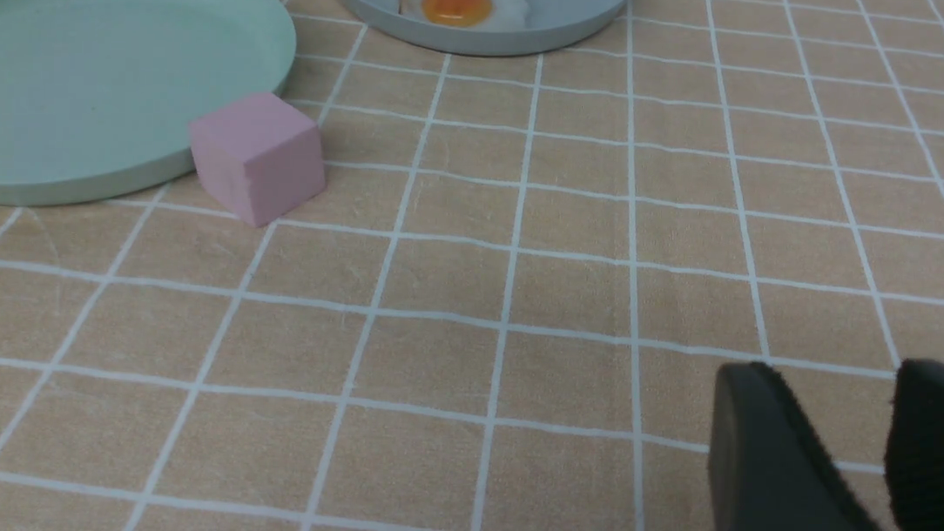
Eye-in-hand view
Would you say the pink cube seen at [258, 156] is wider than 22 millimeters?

Yes

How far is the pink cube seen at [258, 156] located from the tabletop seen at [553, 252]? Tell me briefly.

Roughly 118 millimeters.

